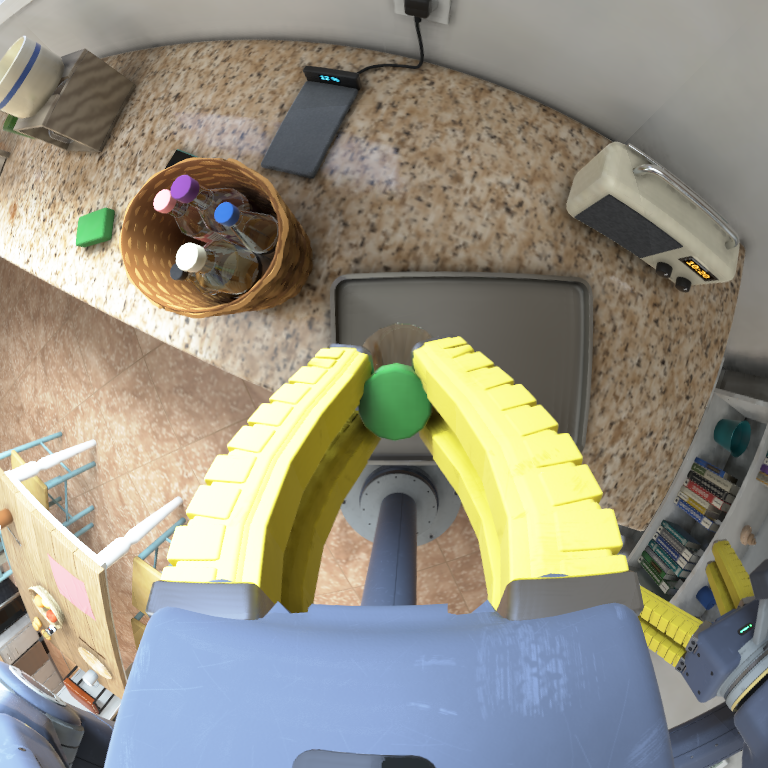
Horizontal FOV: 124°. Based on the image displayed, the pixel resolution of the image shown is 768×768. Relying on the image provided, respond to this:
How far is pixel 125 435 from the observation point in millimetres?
1618

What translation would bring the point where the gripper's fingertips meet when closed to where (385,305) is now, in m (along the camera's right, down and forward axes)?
(-0.003, -0.117, 0.360)

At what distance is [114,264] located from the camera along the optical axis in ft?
1.749

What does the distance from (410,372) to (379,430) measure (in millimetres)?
25

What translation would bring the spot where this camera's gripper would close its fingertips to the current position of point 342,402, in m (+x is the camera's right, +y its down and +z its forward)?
(-0.018, 0.003, -0.032)

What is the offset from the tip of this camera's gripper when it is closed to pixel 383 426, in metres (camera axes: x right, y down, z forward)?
(-0.005, 0.012, -0.014)

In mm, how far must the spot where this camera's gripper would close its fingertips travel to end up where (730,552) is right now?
406

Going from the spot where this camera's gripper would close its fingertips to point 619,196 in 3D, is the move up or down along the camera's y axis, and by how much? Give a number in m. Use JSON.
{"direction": "up", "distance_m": 0.230}

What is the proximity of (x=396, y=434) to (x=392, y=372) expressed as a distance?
0.077 ft

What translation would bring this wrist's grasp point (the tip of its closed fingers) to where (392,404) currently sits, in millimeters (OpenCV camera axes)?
(-2, 4, -16)

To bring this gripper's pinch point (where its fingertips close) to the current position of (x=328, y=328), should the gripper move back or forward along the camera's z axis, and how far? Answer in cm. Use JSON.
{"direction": "forward", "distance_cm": 37.4}

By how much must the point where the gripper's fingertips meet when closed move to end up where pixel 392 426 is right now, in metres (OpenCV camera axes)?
(-0.002, 0.012, -0.014)

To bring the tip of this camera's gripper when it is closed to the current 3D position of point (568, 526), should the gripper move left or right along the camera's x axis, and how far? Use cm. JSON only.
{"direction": "right", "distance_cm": 3.1}

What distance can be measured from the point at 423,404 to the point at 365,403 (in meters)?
0.021

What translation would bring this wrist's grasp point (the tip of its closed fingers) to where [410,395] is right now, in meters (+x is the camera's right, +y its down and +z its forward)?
(0.005, 0.001, -0.017)

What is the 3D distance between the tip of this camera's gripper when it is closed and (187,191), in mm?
313

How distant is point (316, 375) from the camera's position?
0.393 ft

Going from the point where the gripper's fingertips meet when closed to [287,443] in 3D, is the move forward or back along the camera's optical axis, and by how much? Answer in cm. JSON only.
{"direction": "back", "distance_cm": 5.3}

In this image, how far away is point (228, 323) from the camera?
532mm

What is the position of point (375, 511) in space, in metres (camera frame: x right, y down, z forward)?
(-0.035, 0.523, 1.397)
